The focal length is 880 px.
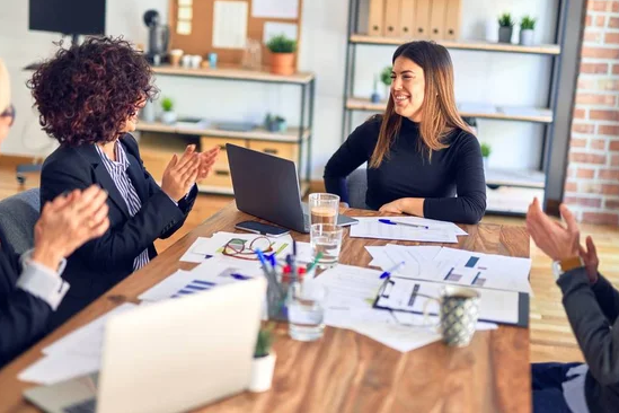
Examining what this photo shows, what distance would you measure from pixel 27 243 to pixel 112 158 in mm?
363

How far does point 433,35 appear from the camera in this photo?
17.2 feet

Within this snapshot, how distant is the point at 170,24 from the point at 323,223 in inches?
148

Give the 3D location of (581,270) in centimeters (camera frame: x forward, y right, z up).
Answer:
(182, 56, -13)

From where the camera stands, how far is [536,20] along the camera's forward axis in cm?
535

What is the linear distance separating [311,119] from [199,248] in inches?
143

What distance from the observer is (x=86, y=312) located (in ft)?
5.59

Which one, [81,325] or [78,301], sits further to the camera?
[78,301]

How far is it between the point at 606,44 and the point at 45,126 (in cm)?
379

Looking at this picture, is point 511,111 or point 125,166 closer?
point 125,166

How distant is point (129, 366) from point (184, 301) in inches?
4.4

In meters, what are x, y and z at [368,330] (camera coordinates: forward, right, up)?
(1.68, 0.11, -0.23)

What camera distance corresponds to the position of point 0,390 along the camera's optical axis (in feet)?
4.44

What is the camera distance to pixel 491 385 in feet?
4.88

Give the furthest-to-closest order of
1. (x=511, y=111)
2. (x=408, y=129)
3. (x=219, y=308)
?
1. (x=511, y=111)
2. (x=408, y=129)
3. (x=219, y=308)

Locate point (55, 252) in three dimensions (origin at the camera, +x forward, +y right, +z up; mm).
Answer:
(1647, -473, -85)

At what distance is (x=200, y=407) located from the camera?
1340 mm

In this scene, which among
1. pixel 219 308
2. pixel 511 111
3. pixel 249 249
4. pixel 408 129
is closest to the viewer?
pixel 219 308

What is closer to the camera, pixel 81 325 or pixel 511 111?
pixel 81 325

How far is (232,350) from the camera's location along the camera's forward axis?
4.32 ft

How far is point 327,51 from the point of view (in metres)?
5.63

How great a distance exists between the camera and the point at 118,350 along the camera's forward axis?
114 cm

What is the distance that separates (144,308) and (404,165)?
6.28ft
